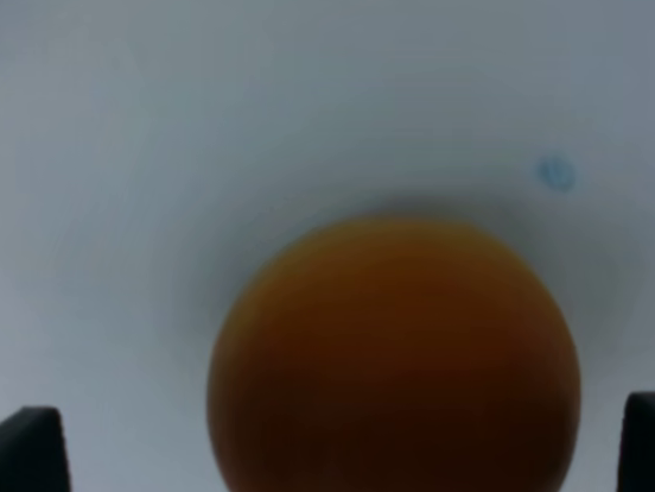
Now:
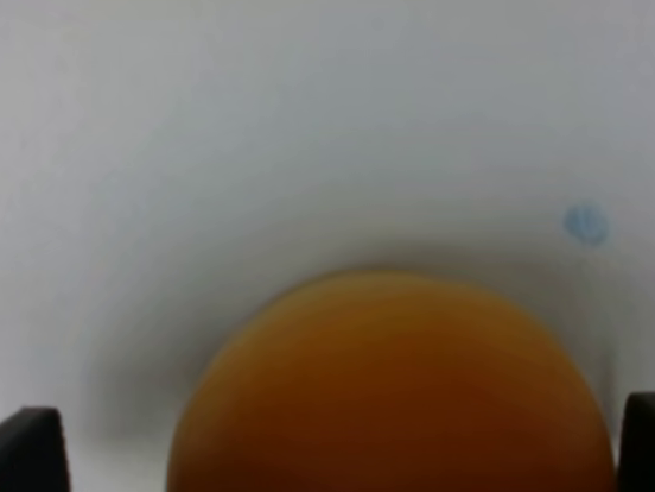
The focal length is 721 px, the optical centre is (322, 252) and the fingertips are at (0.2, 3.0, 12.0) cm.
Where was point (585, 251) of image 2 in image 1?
[556, 196]
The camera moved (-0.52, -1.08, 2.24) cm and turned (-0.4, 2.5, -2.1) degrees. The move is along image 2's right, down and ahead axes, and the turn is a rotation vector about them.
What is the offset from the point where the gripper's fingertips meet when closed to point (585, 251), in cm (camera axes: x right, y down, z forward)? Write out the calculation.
In image 1: (556, 196)
Lens distortion: small
With the camera's turn undone = (556, 196) rotated by (0.4, -2.5, 2.1) degrees = (524, 200)
Parallax in x = 524 - 585 = -61 px
Pixels from centre = 524 - 322 = 202 px
Depth = (focal length * move right - pixels from centre * move ahead) / parallax = (721 * (-0.52) - 202 * 2.24) / (-61) = (-374.92 - 452.48) / (-61) = -827.4 / (-61) = 13.6 cm
Right of the camera = (x - centre x) * depth / focal length = (585 - 322) * 13.6 / 721 = 5.0 cm
Down from the camera = (y - centre y) * depth / focal length = (251 - 252) * 13.6 / 721 = 0.0 cm
Offset = (right, down, depth) - fingertips = (5.0, 0.0, 13.6) - (0.2, 3.0, 12.0) = (4.8, -3.0, 1.6) cm
Between the fingers? no
